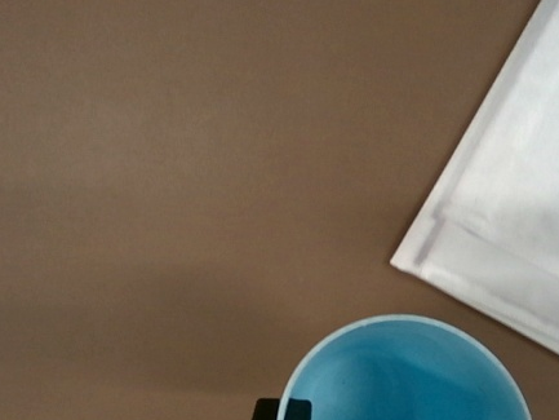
What distance is the cup at (420,410) from the camera at? (in mm) Number only. It may not be in the frame, in which case answer 'NOT_FOUND'.
206

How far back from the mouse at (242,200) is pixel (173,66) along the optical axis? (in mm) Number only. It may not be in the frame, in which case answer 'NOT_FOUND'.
NOT_FOUND

distance from pixel (449,124) to pixel (518,57)? (in mm) Number only.
54

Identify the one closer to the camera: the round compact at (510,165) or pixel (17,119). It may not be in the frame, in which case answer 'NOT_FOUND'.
NOT_FOUND

